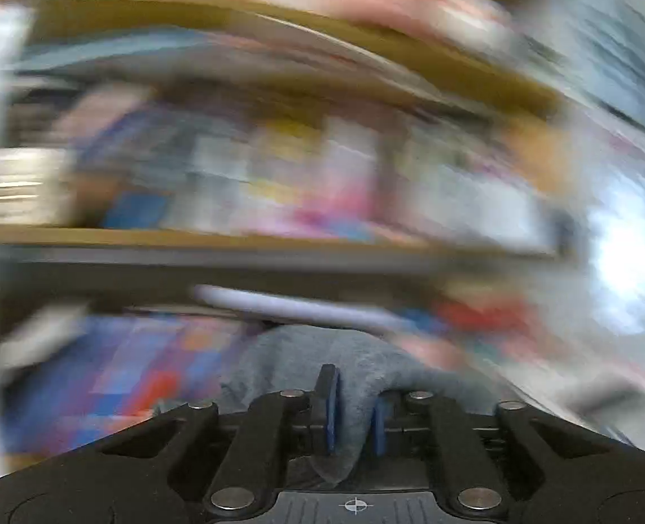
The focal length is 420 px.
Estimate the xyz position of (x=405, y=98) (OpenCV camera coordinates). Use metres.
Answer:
(0.121, -0.247, 0.592)

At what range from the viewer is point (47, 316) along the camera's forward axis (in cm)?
39.8

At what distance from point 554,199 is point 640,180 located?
1.047 m

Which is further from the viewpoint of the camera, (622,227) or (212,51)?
(622,227)

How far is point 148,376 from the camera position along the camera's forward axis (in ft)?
1.567

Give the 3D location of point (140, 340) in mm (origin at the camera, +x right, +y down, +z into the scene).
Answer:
(-226, 95, 480)

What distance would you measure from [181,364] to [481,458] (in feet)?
1.587

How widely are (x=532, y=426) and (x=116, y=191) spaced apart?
0.506 m

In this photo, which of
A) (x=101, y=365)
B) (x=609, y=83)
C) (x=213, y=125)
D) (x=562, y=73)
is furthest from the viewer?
(x=609, y=83)

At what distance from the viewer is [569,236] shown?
65.6 centimetres

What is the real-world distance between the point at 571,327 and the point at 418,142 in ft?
1.460

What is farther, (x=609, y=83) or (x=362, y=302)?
(x=609, y=83)

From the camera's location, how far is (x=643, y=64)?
1.299 meters

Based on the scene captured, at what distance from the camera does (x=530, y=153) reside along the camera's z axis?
677mm

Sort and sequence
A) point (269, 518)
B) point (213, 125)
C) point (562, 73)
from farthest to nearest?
point (562, 73) → point (213, 125) → point (269, 518)

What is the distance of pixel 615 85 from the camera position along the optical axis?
1.193 meters

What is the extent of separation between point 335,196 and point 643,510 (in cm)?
51.5

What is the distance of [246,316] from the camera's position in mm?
528

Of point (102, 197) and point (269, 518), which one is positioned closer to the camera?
point (269, 518)

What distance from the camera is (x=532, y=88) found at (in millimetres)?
633

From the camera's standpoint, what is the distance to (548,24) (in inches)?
26.85

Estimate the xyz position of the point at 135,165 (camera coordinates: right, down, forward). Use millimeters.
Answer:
(-234, -120, 479)

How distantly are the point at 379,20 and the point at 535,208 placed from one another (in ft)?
1.240
